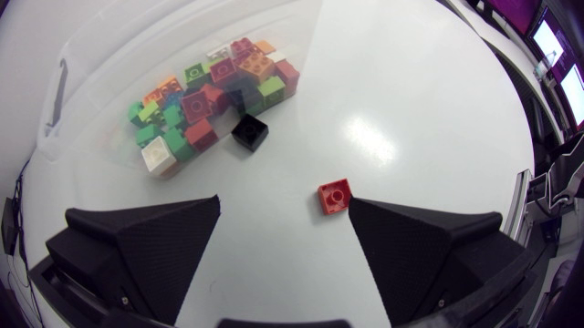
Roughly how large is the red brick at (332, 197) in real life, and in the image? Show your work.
Real size ≈ 3.6 cm
Edges: (319, 202), (351, 192)
Size in pixels = √((351 - 319)² + (202 - 192)²) = 34 px
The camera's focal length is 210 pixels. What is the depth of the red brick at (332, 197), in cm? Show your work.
Distance from the camera = focal length × real size / size in pixels = 210 × 3.6 / 34 = 22.2 cm
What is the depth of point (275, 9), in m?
0.131
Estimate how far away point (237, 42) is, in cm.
14.0
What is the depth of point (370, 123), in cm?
26.5
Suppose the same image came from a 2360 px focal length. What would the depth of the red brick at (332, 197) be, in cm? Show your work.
Distance from the camera = focal length × real size / size in pixels = 2360 × 3.6 / 34 = 249.9 cm
